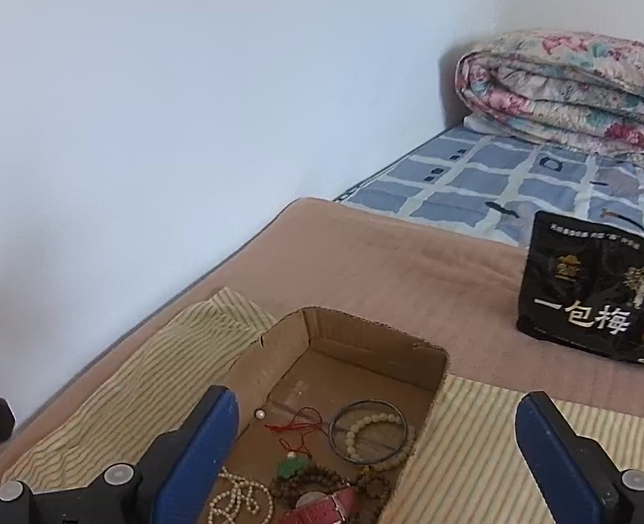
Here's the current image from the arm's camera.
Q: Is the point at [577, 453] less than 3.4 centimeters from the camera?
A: no
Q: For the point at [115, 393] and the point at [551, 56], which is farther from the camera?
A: the point at [551, 56]
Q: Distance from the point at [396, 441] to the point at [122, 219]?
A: around 41.7 centimeters
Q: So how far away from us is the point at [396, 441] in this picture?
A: around 33.9 centimeters
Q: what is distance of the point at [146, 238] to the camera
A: around 53.2 centimeters
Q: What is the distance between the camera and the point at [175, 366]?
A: around 45.3 centimeters
